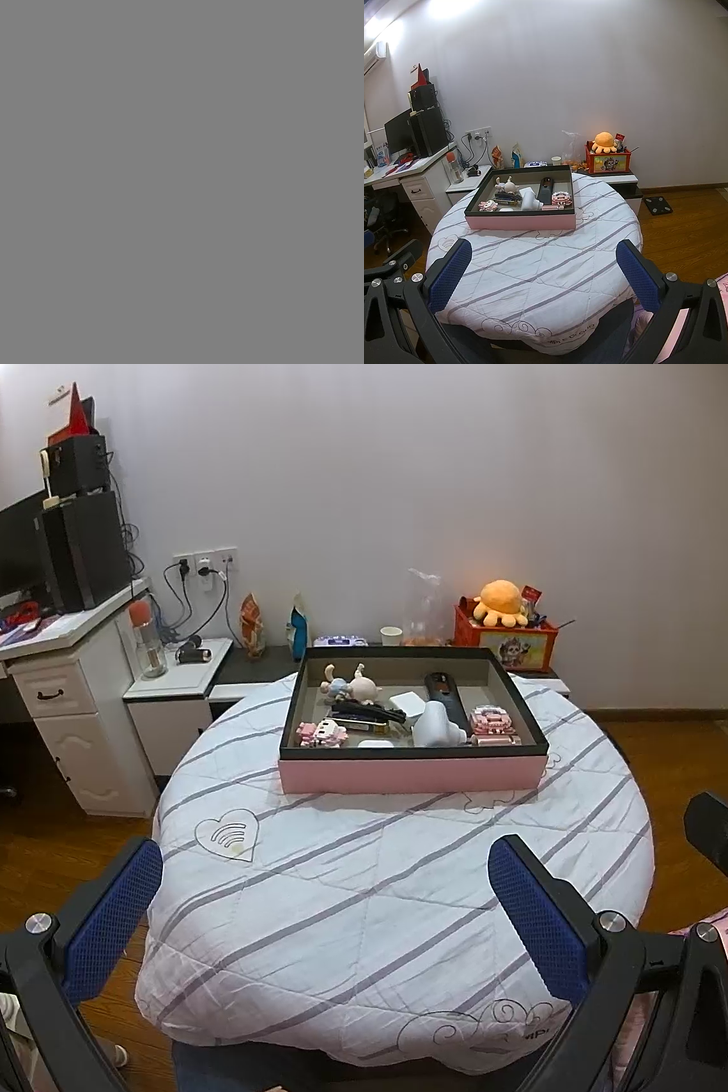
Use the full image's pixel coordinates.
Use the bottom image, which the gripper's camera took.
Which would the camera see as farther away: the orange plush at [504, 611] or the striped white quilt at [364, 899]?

The orange plush.

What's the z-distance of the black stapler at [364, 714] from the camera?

48.8 cm.

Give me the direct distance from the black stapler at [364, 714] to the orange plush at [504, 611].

92.3 cm.

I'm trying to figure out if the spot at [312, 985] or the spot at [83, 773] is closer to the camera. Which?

The spot at [312, 985].

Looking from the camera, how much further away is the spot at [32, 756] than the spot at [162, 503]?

38.4 cm.

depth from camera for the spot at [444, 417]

98.5 cm.

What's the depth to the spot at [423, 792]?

40.7 cm.

